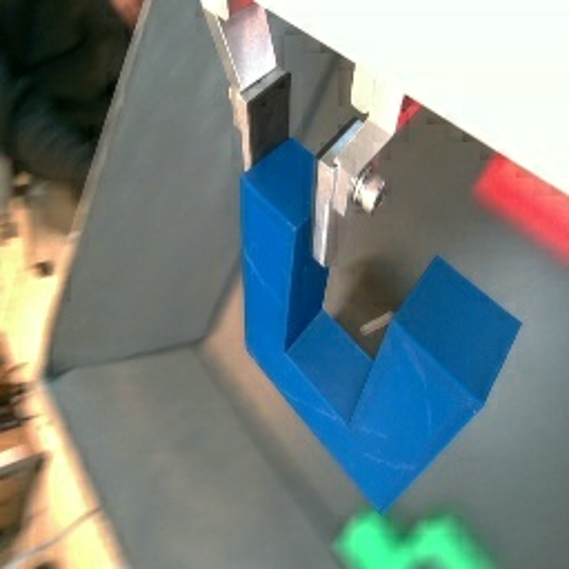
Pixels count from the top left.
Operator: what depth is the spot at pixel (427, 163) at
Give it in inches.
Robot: 15 in from the camera.
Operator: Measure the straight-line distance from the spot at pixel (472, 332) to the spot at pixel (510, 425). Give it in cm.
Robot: About 30 cm apart.
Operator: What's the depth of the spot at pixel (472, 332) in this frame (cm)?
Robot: About 10 cm from the camera.
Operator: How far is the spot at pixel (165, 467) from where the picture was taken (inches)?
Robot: It's about 18 in away.
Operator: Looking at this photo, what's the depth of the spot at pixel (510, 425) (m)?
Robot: Its depth is about 0.34 m.
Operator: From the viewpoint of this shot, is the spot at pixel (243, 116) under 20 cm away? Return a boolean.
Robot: true
